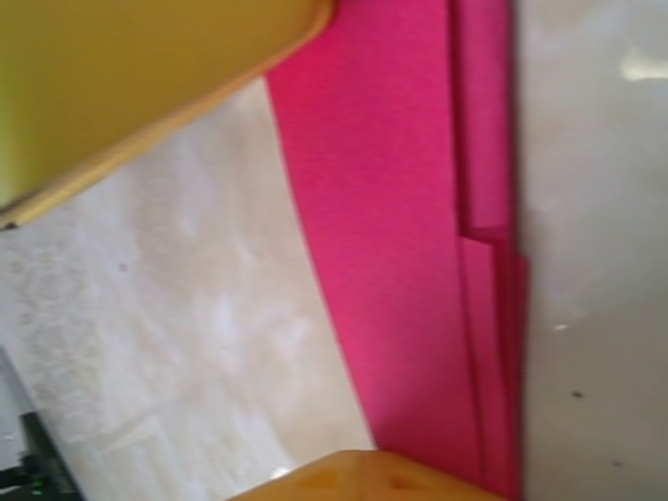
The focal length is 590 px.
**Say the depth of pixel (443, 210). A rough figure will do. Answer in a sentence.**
I'd say 67 mm.

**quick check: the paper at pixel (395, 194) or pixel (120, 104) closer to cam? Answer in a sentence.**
It looks like pixel (120, 104) is nearer.

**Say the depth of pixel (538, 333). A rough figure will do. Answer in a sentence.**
The depth is 64 mm.

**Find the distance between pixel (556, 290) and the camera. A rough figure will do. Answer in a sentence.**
It's roughly 61 mm from the lens.

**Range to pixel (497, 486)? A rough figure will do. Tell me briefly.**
Around 73 mm.

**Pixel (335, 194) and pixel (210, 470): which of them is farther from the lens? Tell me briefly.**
Probably pixel (210, 470).

